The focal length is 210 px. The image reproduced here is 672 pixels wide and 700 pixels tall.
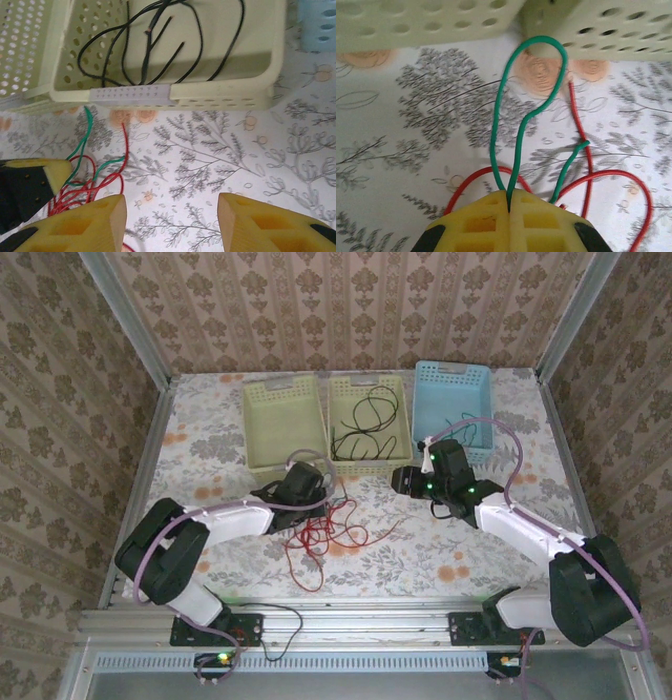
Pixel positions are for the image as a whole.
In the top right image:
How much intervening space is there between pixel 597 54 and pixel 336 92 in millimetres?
154

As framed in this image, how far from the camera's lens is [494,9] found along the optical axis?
0.097m

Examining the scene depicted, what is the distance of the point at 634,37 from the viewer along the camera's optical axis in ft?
0.372

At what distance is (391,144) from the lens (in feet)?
0.352

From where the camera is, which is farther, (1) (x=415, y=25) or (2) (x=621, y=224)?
(2) (x=621, y=224)

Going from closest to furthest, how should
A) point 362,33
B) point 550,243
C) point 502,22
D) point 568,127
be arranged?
point 550,243 < point 362,33 < point 502,22 < point 568,127

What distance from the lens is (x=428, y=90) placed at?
0.381ft

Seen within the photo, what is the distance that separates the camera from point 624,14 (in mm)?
88

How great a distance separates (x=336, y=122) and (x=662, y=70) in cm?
23.7

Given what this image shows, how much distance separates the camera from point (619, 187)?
147mm

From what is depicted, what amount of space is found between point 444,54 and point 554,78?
0.242ft

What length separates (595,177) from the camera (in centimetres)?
14.0

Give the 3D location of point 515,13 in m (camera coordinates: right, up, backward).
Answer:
(0.005, 0.058, -0.105)

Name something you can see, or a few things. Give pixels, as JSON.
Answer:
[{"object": "green cable", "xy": [540, 37]}]

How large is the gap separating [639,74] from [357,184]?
207 millimetres

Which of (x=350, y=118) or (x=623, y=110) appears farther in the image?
(x=623, y=110)

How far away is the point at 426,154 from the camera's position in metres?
0.112

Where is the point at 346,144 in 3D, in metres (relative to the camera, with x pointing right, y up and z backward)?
(-0.080, -0.009, -0.101)
